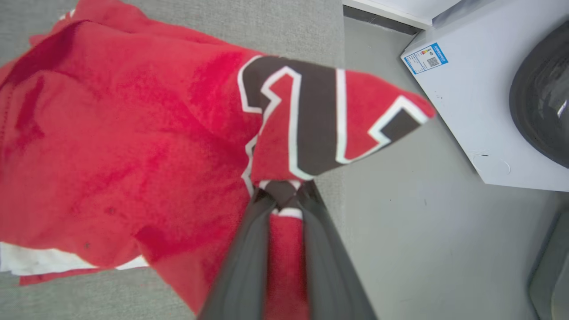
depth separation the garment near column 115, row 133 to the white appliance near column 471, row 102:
55.5 centimeters
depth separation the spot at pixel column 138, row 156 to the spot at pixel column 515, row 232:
78.9 centimeters
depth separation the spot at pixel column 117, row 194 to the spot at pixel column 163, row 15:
2.9 centimeters
